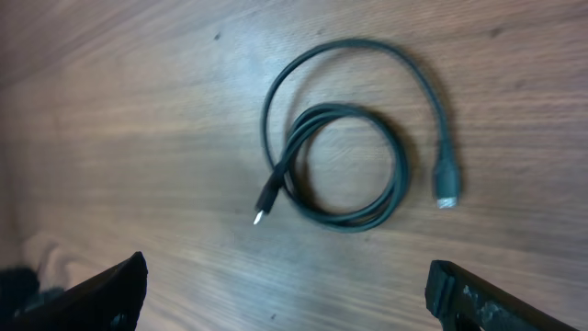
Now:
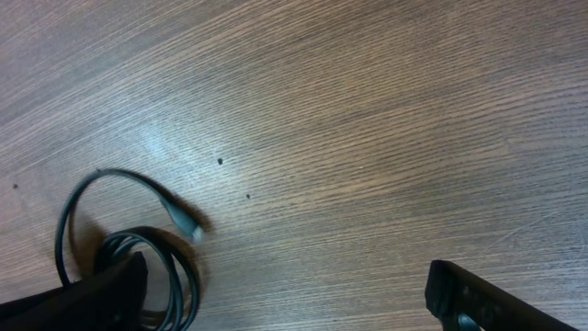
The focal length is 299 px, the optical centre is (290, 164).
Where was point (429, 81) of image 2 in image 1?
out of view
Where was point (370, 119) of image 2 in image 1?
out of view
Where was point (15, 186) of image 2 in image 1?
[216, 36]
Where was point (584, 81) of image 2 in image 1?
out of view
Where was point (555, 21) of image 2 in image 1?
out of view
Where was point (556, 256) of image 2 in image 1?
out of view
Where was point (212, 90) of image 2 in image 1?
out of view
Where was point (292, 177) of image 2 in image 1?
out of view
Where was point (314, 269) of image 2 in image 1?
out of view
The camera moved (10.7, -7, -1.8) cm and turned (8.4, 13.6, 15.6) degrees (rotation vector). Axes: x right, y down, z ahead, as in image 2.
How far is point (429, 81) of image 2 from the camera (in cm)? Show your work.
Same point in image 1: out of view, so can't triangulate
Estimated depth ~ 18.5 cm
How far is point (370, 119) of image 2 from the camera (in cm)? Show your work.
Same point in image 1: out of view, so can't triangulate
Estimated depth ~ 19.6 cm
